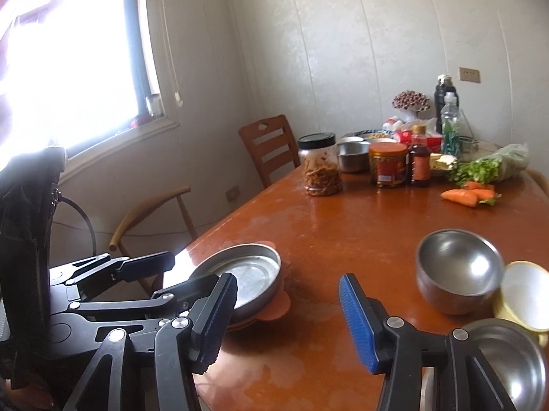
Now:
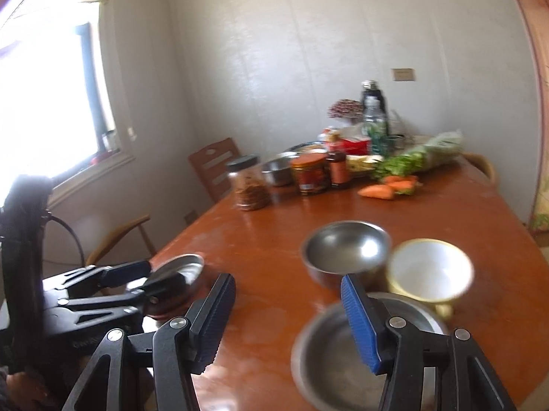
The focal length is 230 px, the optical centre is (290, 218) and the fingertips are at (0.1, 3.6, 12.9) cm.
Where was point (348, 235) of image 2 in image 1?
[459, 246]
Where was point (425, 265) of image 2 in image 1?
[519, 288]
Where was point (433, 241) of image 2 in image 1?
[530, 264]
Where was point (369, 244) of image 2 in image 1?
[480, 260]
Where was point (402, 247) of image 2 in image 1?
[507, 268]
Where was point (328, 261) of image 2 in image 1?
[439, 273]
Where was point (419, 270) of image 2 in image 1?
[516, 294]
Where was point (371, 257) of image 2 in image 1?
[482, 275]
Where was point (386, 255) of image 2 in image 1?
[498, 275]
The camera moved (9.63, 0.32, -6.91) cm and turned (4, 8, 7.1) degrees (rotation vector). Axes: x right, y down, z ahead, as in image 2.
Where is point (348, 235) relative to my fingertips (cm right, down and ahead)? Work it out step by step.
Same point in image 1: (459, 246)
Lens distortion: too large to triangulate
Depth ≈ 33.4 cm
Right of the camera ≈ 8.7 cm
Down from the camera ≈ 2.6 cm
From the fingertips = (right, down, depth) - fingertips = (8.7, 2.6, 33.4) - (0.1, 3.6, 12.9) = (8.6, -1.0, 20.5) cm
Between the fingers? no
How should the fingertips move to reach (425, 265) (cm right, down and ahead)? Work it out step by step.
Same point in image 1: (519, 288)
Lens distortion: too large to triangulate
Depth ≈ 27.7 cm
Right of the camera ≈ 18.9 cm
Down from the camera ≈ 6.6 cm
From the fingertips = (right, down, depth) - fingertips = (18.9, 6.6, 27.7) - (0.1, 3.6, 12.9) = (18.8, 3.0, 14.8) cm
Between the fingers? no
